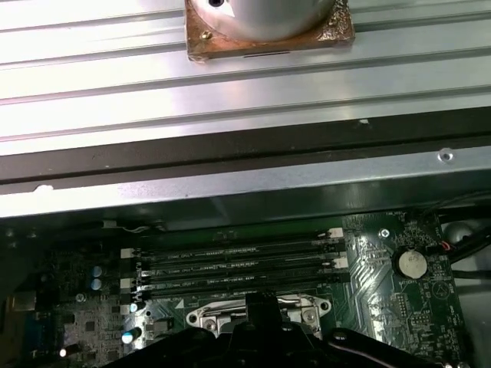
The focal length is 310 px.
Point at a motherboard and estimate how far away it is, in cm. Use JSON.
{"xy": [370, 274], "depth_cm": 22.1}
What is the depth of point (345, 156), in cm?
8.6
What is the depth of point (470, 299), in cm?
22.8
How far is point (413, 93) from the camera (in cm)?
27.4
